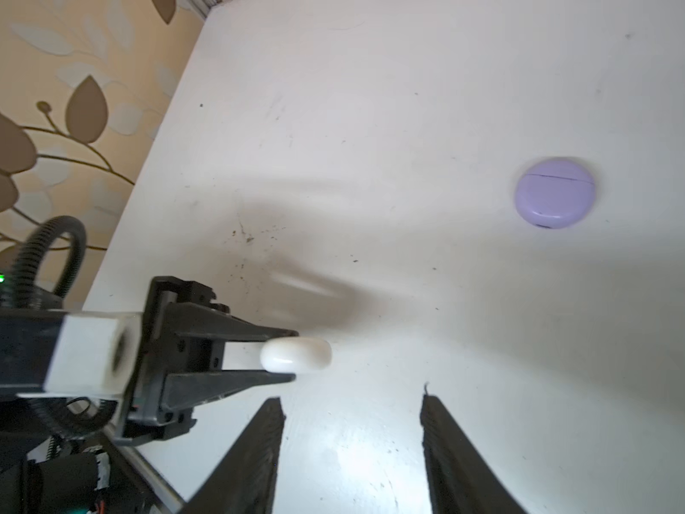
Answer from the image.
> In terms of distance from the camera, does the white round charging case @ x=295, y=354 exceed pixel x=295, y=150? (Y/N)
N
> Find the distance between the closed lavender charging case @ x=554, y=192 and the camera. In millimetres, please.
Maybe 200 mm.
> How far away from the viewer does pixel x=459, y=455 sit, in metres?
The camera is 0.068 m from pixel x=459, y=455.
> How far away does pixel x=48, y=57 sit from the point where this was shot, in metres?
Looks like 0.479 m.
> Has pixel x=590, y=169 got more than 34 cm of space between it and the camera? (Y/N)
N
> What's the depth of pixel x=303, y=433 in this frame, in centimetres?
Roughly 26.5 cm.
